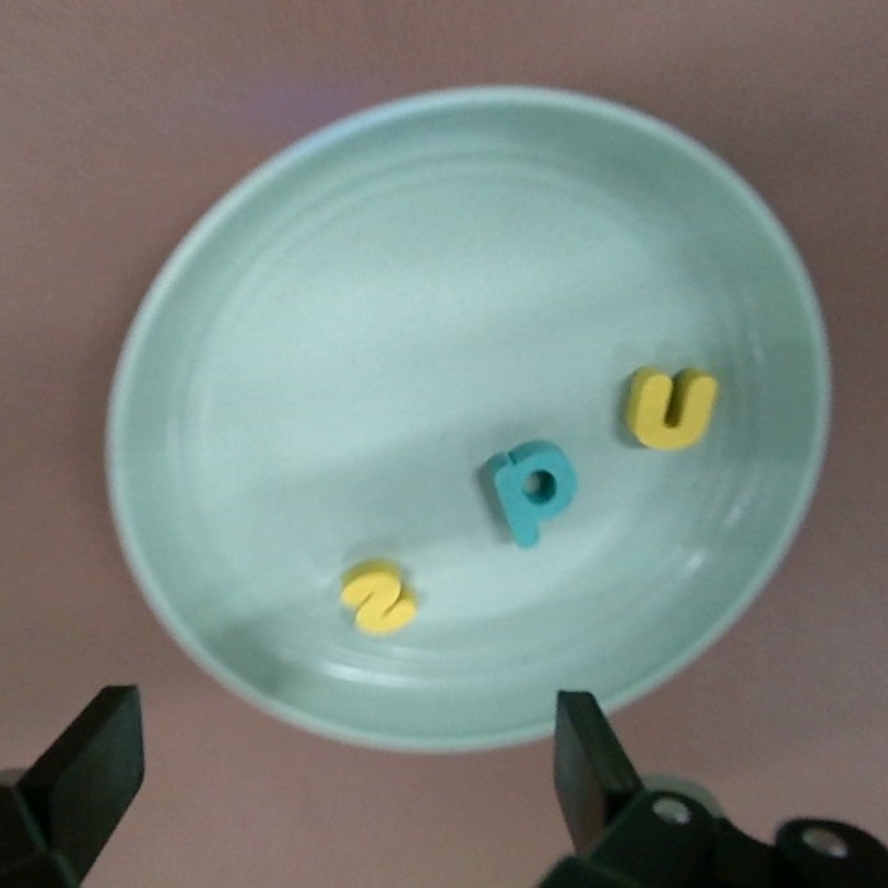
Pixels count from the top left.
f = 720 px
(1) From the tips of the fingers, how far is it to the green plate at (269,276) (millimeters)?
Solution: 110 mm
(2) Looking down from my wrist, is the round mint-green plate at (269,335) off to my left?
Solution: yes
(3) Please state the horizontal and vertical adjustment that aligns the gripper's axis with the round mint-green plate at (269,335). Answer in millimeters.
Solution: left 25 mm / up 86 mm
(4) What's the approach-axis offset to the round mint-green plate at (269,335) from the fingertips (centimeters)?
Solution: 4.3 cm
